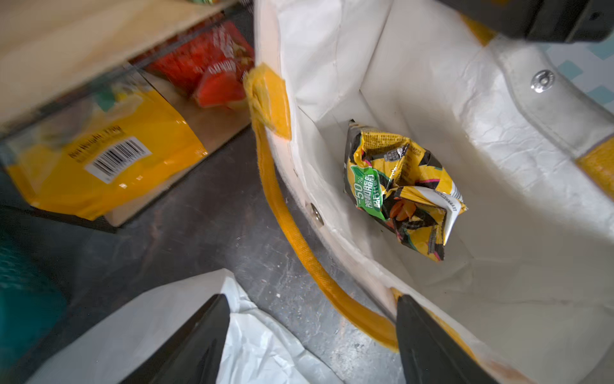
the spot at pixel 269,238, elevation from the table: 0.0 centimeters
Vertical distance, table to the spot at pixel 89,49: 16.6 centimeters
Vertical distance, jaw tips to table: 19.2 centimeters
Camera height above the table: 29.6 centimeters
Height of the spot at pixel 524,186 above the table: 16.0 centimeters
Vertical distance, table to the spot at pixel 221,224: 0.0 centimeters
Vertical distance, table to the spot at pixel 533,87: 20.4 centimeters
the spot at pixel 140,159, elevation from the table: 8.0 centimeters
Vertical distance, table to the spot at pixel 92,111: 10.4 centimeters
